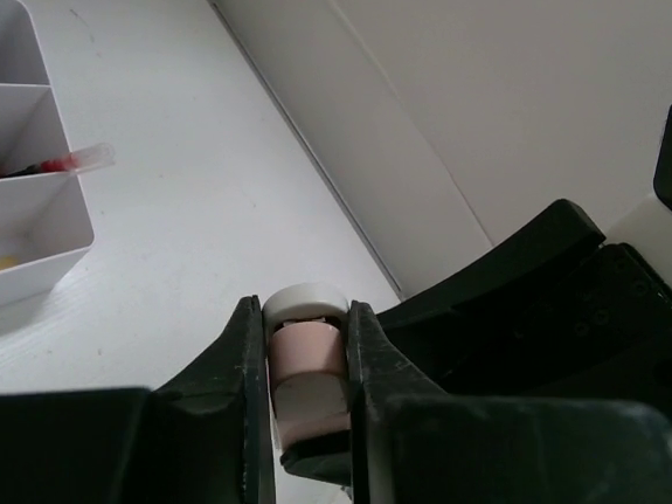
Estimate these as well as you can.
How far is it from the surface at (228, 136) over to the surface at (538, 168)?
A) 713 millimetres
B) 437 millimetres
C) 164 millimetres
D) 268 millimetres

B) 437 millimetres

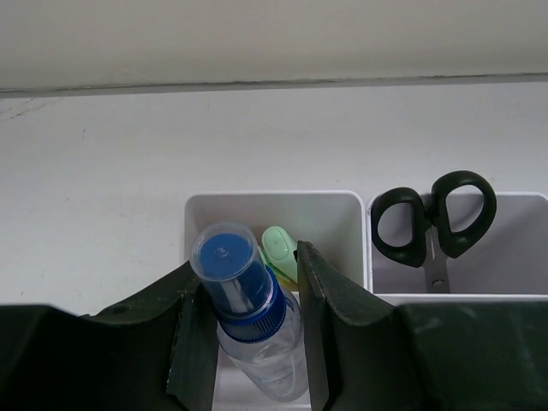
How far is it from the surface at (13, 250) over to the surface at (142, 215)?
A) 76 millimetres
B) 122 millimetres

B) 122 millimetres

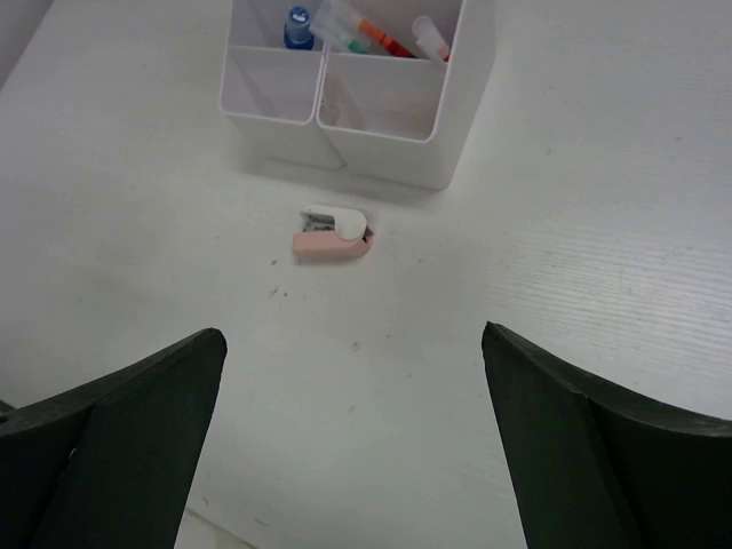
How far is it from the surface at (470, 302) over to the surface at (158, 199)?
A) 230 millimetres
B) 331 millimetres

B) 331 millimetres

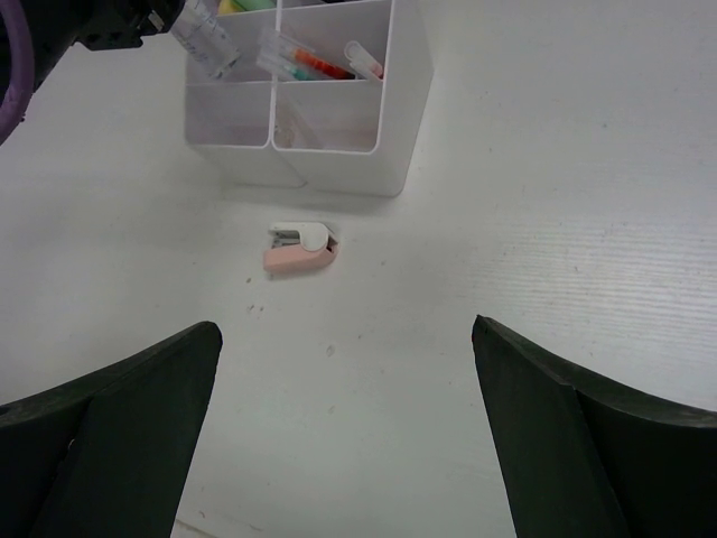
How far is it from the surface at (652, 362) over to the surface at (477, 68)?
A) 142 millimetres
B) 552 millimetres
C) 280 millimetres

C) 280 millimetres

